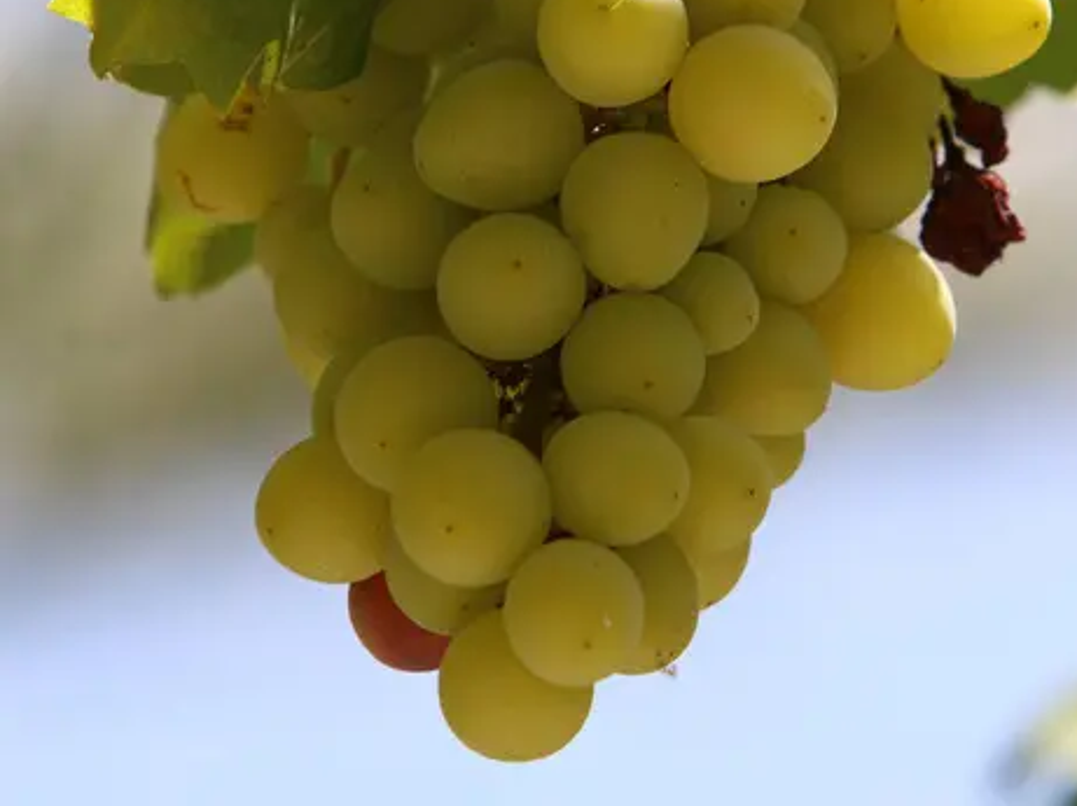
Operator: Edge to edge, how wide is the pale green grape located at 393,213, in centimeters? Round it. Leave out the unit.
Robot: 2
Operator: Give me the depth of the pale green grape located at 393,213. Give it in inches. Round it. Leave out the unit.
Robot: 13
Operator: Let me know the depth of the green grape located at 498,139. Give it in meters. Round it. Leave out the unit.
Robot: 0.31
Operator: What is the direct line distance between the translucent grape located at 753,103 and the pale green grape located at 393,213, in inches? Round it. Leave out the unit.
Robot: 2
